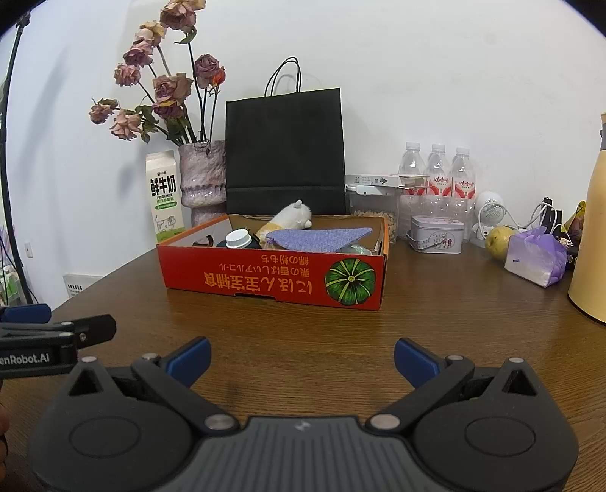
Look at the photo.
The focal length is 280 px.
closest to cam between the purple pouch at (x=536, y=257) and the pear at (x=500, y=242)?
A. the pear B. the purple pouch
B. the purple pouch
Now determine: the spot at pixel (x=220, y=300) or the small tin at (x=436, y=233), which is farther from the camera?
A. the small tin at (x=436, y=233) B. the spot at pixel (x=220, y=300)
A. the small tin at (x=436, y=233)
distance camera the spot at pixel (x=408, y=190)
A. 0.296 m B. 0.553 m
B. 0.553 m
